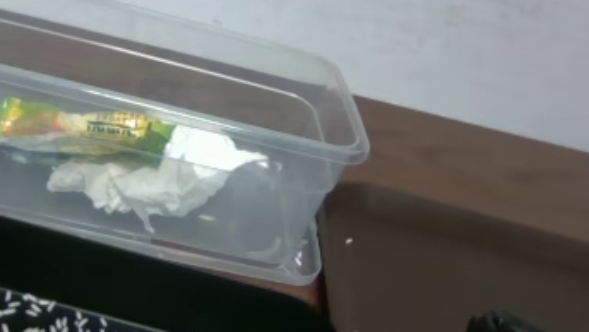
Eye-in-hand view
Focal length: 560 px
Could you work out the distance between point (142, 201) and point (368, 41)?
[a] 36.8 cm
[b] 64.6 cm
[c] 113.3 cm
a
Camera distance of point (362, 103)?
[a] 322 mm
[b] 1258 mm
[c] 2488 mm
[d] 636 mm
d
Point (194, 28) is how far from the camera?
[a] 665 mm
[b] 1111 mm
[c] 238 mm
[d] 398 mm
d
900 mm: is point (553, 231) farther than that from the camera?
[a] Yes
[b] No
b
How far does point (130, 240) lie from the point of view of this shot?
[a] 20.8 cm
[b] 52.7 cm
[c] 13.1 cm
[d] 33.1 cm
d
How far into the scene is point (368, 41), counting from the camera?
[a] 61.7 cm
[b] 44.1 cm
a
